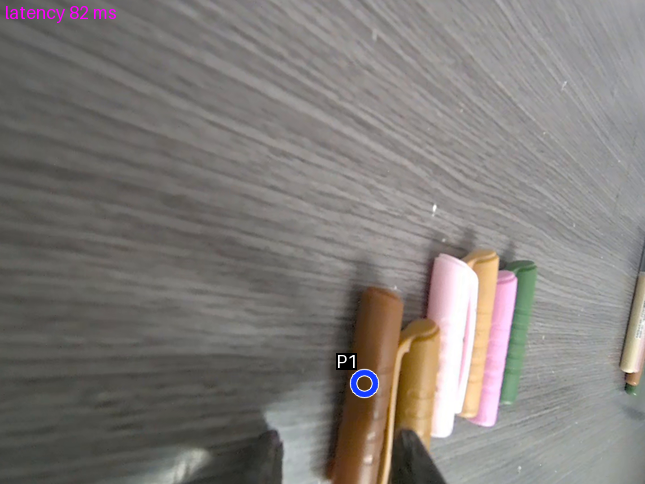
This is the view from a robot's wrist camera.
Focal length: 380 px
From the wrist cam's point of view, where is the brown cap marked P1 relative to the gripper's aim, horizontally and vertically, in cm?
Go 0.9 cm to the right and 0.7 cm up.

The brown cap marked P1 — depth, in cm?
Looks like 10.5 cm.

